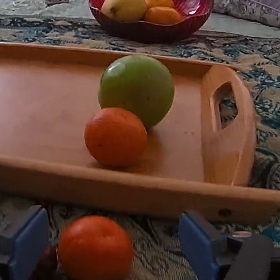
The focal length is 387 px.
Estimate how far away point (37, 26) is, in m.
0.637
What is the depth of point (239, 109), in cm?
27.6
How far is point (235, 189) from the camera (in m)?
0.202
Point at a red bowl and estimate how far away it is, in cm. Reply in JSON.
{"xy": [150, 5], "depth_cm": 64.5}
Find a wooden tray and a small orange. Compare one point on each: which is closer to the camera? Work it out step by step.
Wooden tray: at (36, 169), depth ≈ 21.4 cm
Small orange: at (114, 135), depth ≈ 24.0 cm
Compare the depths: 21.4 < 24.0
Closer to the camera: wooden tray
